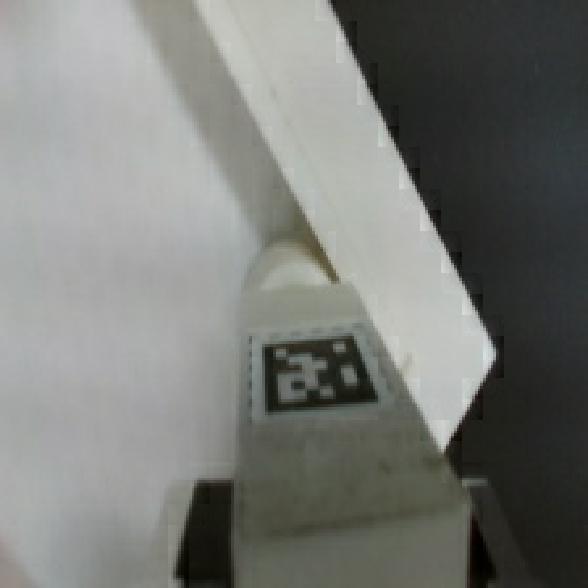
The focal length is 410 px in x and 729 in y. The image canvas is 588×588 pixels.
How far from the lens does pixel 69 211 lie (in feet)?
0.454

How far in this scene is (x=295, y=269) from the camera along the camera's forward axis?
0.124m

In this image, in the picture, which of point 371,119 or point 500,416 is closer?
point 371,119

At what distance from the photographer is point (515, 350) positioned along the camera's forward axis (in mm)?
164

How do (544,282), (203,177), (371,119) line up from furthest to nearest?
(544,282) → (203,177) → (371,119)

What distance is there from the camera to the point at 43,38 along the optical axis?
13.2cm

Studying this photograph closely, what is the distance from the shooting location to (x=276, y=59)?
11.4cm

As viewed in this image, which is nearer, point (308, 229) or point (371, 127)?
point (371, 127)

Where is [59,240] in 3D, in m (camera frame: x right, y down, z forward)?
(-0.080, -0.009, 0.139)

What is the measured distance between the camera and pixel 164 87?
137mm

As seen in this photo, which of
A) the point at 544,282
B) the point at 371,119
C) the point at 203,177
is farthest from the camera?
the point at 544,282

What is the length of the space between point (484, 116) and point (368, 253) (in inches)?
2.47

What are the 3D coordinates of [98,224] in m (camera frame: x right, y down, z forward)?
(-0.067, -0.012, 0.140)

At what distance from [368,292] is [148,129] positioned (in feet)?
0.257

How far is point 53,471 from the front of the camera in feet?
0.487

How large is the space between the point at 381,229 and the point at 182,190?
2.66 inches

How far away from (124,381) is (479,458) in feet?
0.450

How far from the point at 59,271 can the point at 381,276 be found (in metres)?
0.107

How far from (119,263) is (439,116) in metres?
0.117

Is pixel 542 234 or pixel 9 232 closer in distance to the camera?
pixel 9 232

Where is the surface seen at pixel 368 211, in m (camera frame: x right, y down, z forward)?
(0.021, -0.013, 0.122)

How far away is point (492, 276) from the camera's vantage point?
6.28 inches

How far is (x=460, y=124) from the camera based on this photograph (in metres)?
0.152
